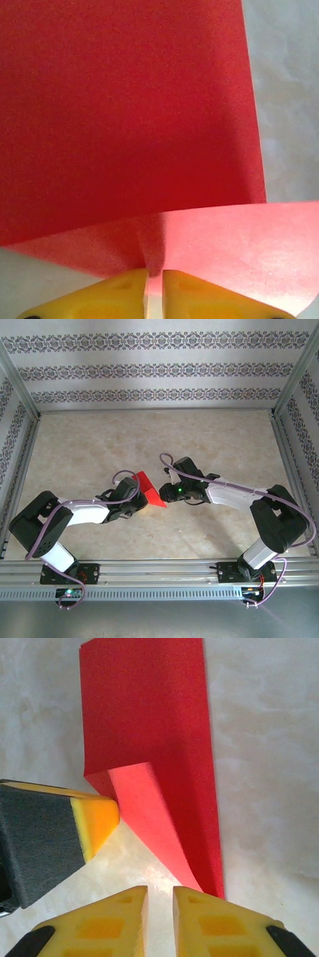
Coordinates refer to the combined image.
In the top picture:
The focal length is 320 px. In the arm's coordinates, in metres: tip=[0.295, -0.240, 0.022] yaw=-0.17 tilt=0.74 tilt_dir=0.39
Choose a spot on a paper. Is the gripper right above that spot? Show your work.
Paper: pixel (103, 93)
Where the gripper would land: (141, 276)
Offset right in the picture ≈ -0.013 m
Offset up in the picture ≈ 0.056 m
Picture right, in the arm's axes = (cos(yaw), sin(yaw)) = (cos(-0.17), sin(-0.17)) = (0.986, -0.169)
Picture up, in the arm's axes = (-sin(yaw), cos(yaw)) = (0.169, 0.986)
Move = offset right * picture right + offset up * picture up = -0.013 * (0.986, -0.169) + 0.056 * (0.169, 0.986) = (-0.003, 0.057) m
Target = tip + move = (0.295, -0.240) + (-0.003, 0.057) = (0.292, -0.183) m
Length of the move = sqrt((-0.003)^2 + 0.057^2) = 0.057 m
Lined up (within 0.02 m)? 0.057 >= 0.02, so no
